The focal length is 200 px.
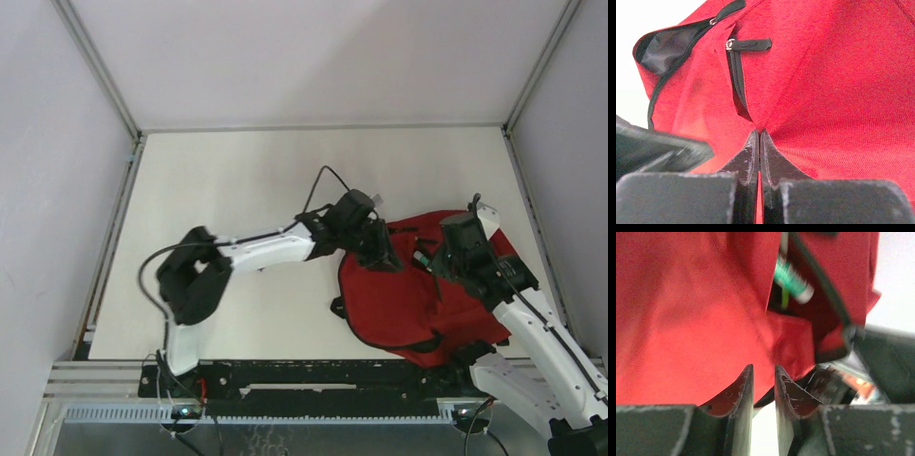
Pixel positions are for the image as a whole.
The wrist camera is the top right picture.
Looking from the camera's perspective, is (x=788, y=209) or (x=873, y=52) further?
(x=873, y=52)

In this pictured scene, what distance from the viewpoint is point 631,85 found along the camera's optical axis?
13.98 inches

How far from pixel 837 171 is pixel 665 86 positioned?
0.782 ft

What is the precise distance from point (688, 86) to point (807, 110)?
0.160 meters

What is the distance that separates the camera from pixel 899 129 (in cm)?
16.5

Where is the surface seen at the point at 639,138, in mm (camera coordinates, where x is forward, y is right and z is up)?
(162, -103, -22)

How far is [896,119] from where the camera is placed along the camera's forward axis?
6.60 inches

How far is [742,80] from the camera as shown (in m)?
0.176

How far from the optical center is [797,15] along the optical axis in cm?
17.1

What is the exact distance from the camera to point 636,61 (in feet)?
0.856

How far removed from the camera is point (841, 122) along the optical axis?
173 mm

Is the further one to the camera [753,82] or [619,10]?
[619,10]

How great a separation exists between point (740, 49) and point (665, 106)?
153 millimetres

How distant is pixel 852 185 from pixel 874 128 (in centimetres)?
15.6

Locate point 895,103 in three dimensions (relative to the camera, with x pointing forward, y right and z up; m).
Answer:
(0.171, 0.110, 0.007)

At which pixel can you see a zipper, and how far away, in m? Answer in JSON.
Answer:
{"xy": [737, 79], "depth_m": 0.177}

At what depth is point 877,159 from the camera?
0.554 feet

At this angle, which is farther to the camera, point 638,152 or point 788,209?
point 638,152
